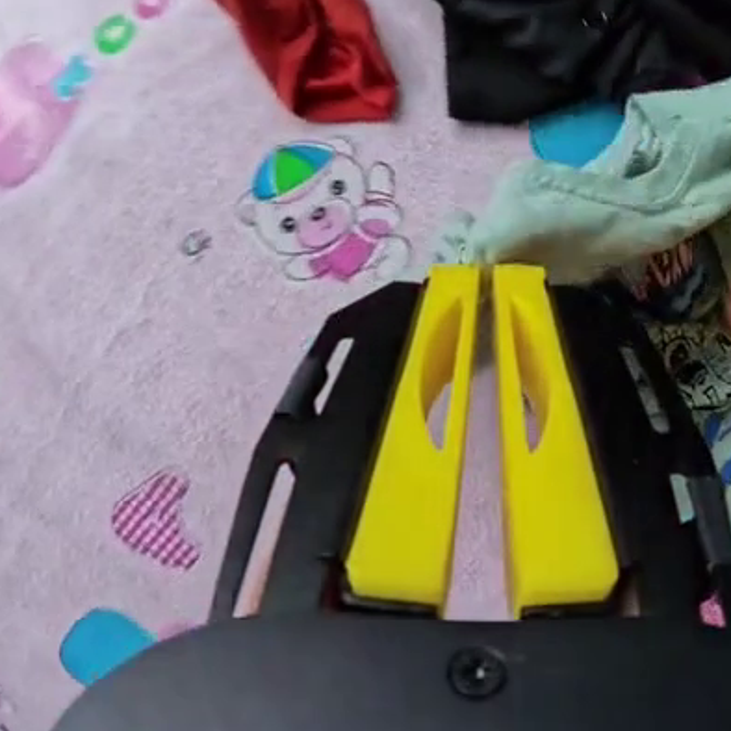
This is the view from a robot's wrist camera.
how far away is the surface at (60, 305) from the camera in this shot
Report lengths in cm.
52.2 centimeters

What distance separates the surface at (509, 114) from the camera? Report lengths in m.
0.456 meters

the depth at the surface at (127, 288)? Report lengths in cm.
51.6 centimeters

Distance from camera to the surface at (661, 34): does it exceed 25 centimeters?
yes

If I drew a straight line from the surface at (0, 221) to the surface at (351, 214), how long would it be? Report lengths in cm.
41.0 centimeters

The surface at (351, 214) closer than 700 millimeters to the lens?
yes

